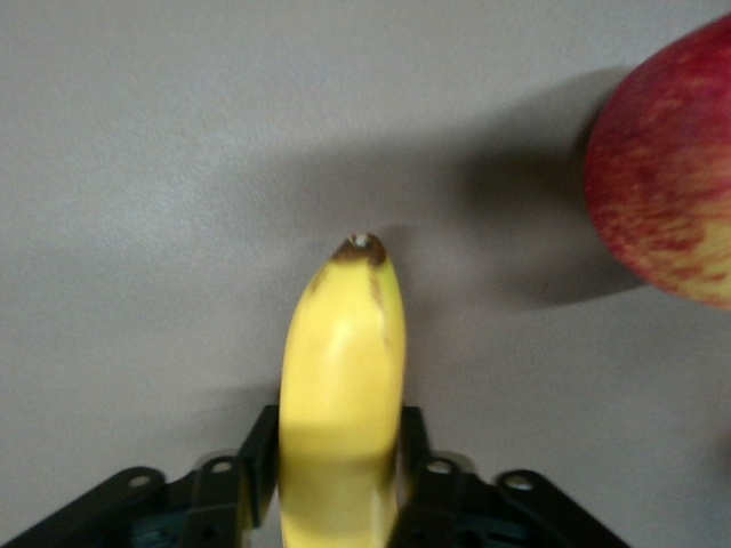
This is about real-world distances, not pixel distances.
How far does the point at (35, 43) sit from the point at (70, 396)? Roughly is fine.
12 cm.
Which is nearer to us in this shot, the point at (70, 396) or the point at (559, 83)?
The point at (559, 83).
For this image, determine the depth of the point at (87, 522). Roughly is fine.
9 cm.
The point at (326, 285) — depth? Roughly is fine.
13 cm.
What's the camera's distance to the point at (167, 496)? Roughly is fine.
11 cm.
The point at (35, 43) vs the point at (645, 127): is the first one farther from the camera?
Yes.
